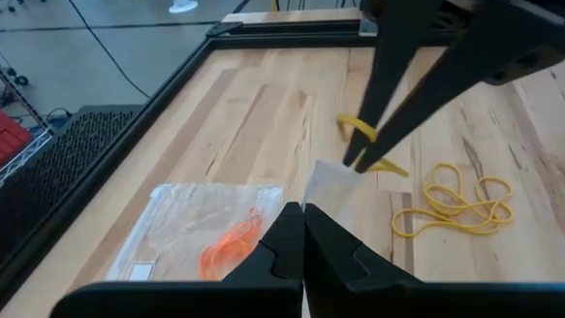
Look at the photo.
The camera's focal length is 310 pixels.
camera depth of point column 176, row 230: 321 mm
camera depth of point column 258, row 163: 378 mm
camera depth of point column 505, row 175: 321 mm
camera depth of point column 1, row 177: 967 mm
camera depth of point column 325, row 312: 73 mm
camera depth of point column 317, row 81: 490 mm
